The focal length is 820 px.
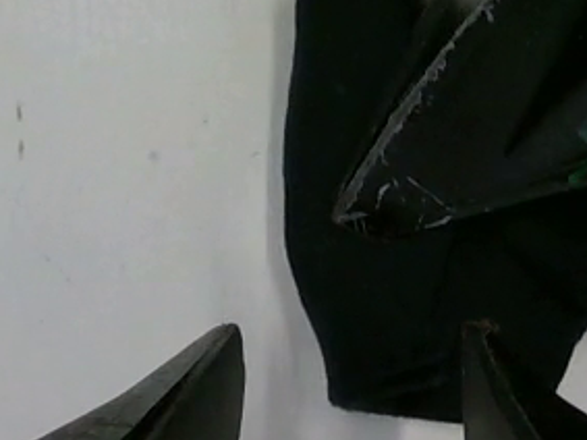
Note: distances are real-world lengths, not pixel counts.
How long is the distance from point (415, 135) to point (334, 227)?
35 mm

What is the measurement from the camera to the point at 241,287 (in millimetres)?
187

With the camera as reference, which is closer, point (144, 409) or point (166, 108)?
point (144, 409)

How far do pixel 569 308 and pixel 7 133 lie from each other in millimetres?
131

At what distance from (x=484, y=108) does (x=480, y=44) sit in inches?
0.55

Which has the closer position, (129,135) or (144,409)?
(144,409)

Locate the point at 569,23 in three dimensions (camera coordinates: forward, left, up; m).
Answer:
(0.128, -0.044, 0.032)

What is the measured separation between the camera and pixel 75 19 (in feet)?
0.571

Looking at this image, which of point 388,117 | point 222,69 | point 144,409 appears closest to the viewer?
point 144,409

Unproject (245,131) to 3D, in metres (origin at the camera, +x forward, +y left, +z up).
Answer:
(0.180, 0.010, 0.019)

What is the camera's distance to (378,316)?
0.590 ft

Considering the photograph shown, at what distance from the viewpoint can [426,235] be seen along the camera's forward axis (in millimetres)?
177

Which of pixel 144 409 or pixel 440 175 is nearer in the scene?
pixel 144 409

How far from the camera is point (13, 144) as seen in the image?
0.179 metres

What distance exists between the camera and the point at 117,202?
7.18 inches

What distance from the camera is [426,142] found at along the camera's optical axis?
14.9cm

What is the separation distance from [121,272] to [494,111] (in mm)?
91

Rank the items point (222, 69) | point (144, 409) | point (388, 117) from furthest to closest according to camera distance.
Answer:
point (222, 69), point (388, 117), point (144, 409)

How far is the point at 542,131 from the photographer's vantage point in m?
0.144

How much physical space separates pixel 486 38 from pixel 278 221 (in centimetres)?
7.0

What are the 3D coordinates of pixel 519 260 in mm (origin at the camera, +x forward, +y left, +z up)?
(183, -52, -9)

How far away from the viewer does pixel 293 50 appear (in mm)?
176
